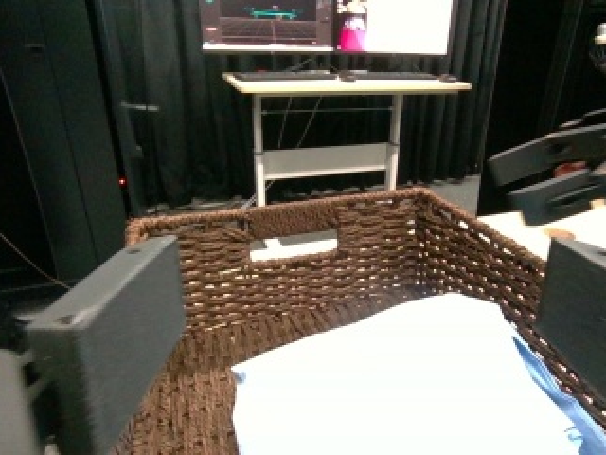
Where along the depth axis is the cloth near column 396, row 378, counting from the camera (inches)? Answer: 10.1 in.
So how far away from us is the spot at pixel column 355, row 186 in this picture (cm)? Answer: 275.3 cm.
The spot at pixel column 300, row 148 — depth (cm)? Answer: 238.3 cm.
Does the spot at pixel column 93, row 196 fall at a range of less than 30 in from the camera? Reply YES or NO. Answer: NO.
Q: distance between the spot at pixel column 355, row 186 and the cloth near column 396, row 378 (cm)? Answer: 254.1 cm.
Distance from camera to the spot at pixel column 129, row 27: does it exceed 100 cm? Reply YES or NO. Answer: YES.
